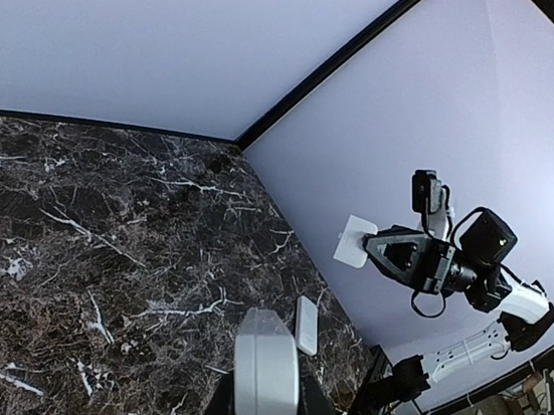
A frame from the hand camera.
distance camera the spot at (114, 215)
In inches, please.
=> 18.6 inches
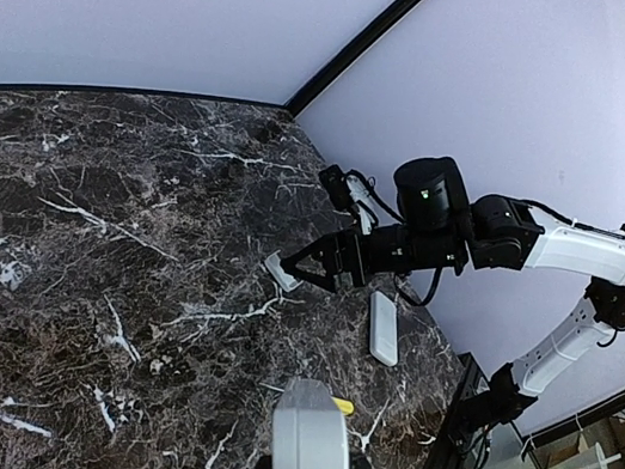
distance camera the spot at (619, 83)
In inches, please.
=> 24.8 inches
